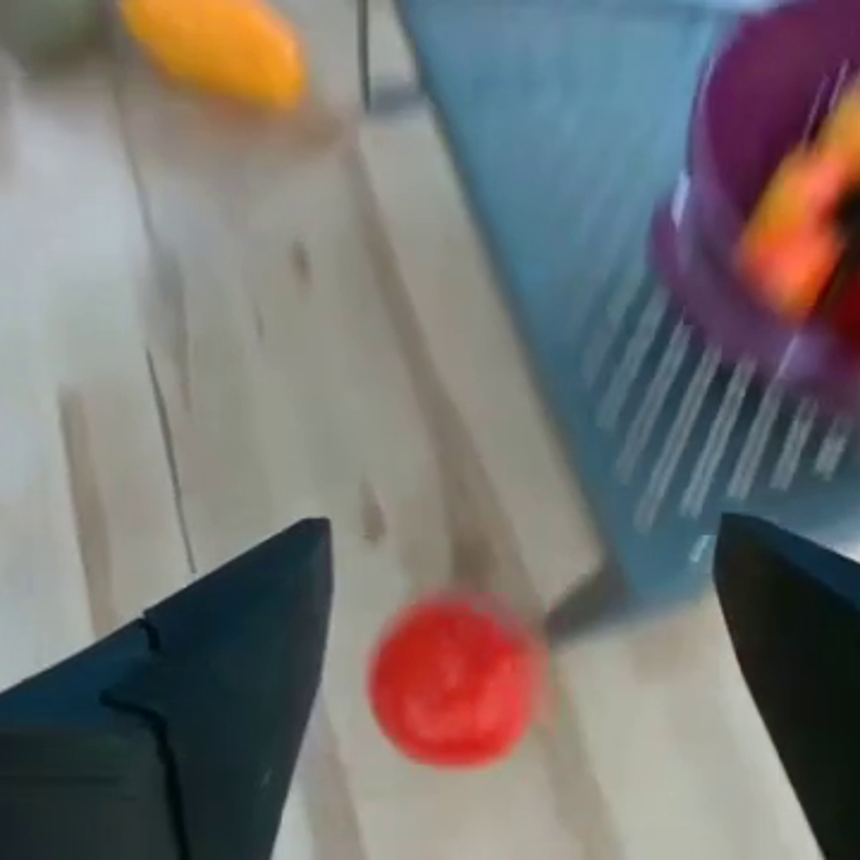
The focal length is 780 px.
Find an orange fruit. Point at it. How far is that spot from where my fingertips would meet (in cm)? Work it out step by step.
Where the fingertips would meet: pixel (542, 558), depth ≈ 10.9 cm
Orange fruit: pixel (220, 44), depth ≈ 40.1 cm
Forward = object depth - fingertip depth = 40.1 - 10.9 = 29.2 cm
Right of the fingertips ≈ -13.8 cm
Down from the fingertips ≈ -21.6 cm
Straight-line distance = √(forward² + right² + down²) = √(29.2² + (-13.8)² + (-21.6)²) = 38.9 cm
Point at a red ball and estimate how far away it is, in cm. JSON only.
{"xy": [459, 658], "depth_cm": 25.7}
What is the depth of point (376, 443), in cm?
37.2
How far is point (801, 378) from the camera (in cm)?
17.2
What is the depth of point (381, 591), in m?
0.35
